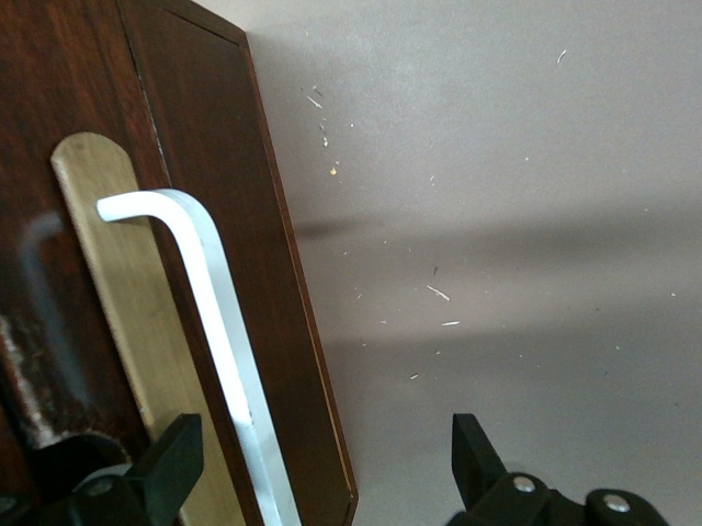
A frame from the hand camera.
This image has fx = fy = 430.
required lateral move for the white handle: left
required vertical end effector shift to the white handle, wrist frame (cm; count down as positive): -8
